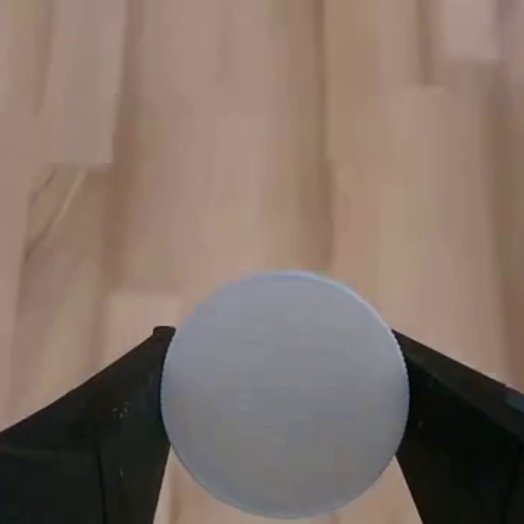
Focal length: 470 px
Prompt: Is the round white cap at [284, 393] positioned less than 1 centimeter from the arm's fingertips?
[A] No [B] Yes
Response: A

